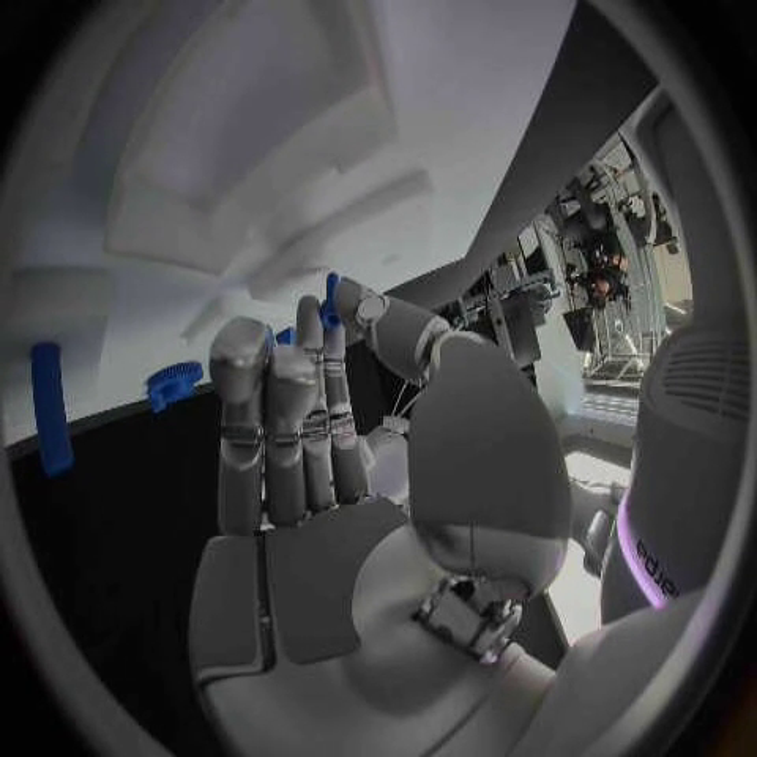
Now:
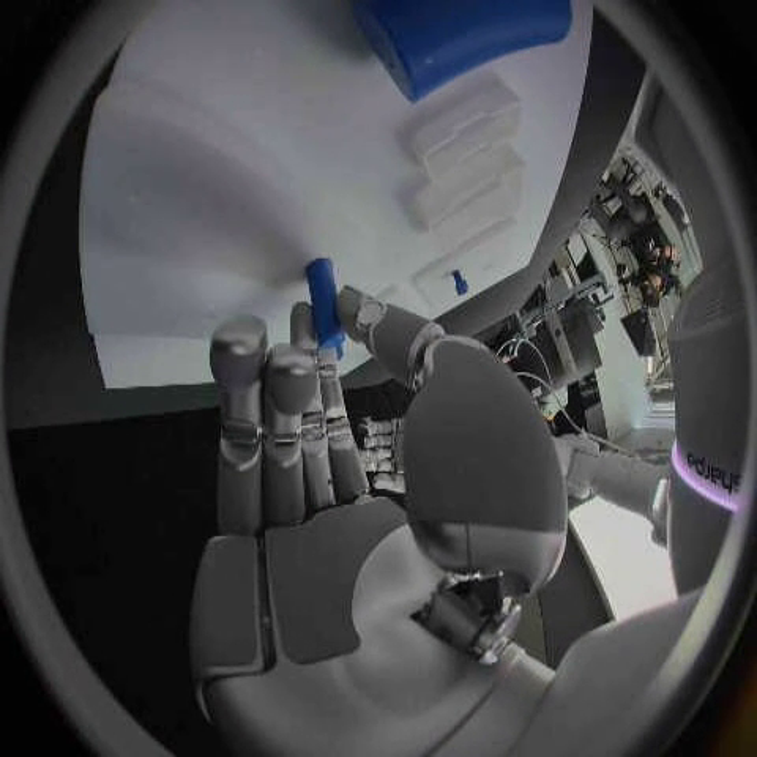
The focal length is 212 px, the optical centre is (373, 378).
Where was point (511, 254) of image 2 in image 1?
[435, 240]
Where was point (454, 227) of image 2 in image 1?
[277, 194]
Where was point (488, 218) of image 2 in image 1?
[361, 170]
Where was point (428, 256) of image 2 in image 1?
[250, 251]
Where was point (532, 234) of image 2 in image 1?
[470, 212]
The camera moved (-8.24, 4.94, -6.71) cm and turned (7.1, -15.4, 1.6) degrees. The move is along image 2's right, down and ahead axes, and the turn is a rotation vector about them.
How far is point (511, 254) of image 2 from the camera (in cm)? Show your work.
In image 1: (435, 240)
Lens distortion: too large to triangulate
Estimated depth ~ 21.0 cm
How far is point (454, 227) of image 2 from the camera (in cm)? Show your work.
In image 1: (277, 194)
Lens distortion: too large to triangulate
Estimated depth ~ 14.4 cm
